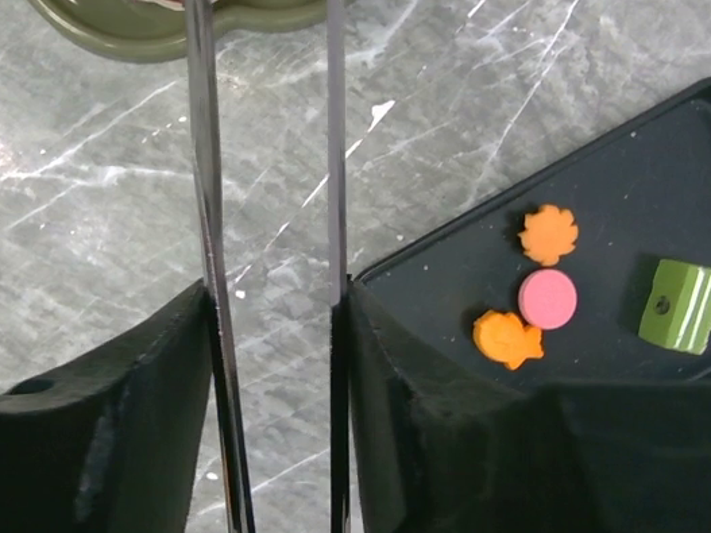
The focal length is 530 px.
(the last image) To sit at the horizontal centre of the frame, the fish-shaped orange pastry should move left.
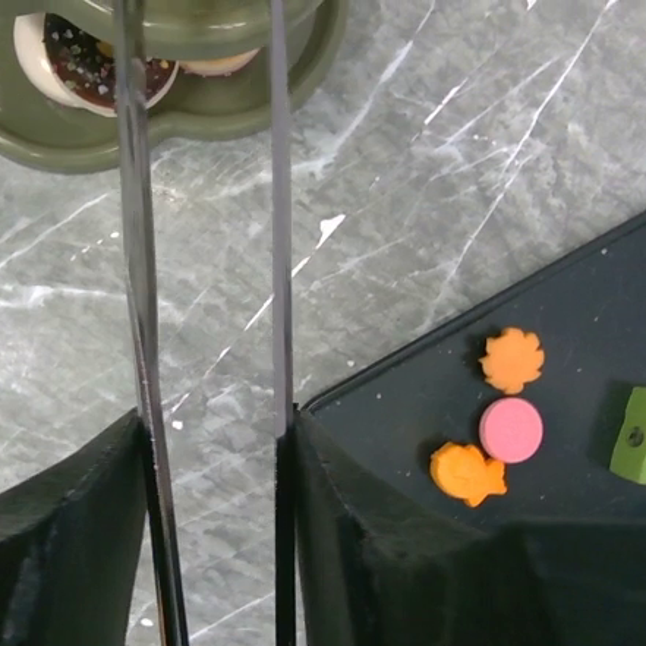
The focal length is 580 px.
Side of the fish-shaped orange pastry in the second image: right.
